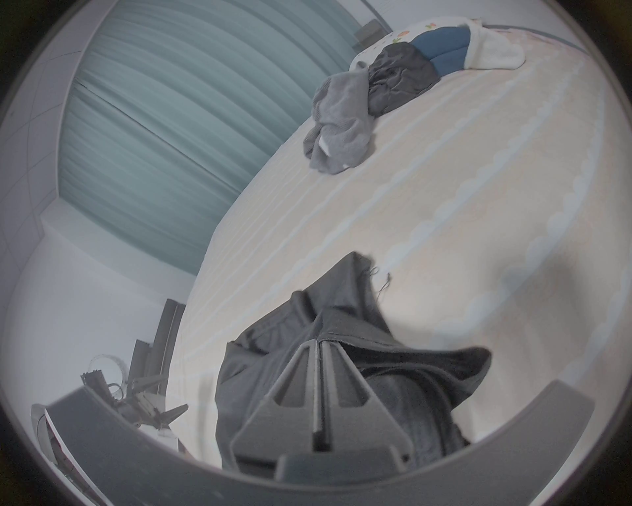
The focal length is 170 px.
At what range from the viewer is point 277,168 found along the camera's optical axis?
2.212 ft

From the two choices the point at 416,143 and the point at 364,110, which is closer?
the point at 416,143

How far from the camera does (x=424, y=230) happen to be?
0.130m

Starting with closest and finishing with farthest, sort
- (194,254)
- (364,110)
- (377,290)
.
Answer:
(377,290) → (364,110) → (194,254)

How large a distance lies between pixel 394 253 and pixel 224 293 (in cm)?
42.2

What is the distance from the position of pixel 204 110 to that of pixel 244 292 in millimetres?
1457

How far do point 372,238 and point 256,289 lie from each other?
0.218 m

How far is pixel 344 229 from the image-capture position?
0.203 meters

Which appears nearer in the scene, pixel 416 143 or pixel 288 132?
pixel 416 143

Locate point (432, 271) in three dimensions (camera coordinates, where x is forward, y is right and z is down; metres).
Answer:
(0.113, 0.087, 0.013)

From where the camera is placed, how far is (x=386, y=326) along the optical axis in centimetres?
11.9

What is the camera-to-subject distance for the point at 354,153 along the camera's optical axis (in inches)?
8.99

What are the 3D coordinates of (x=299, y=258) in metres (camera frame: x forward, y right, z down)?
(0.239, -0.022, 0.007)

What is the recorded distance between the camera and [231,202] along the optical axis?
1489 mm

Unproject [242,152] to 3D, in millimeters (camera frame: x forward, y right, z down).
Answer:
(1197, -592, -822)

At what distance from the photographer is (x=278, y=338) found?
0.181m

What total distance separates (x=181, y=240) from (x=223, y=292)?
1.842 metres

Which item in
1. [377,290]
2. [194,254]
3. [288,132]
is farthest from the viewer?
[194,254]

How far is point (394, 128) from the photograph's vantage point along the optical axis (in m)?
0.223

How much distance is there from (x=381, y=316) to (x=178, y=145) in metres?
1.756

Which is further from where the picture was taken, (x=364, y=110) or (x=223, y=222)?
(x=223, y=222)

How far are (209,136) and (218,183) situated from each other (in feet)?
1.357

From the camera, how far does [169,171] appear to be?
1.148m
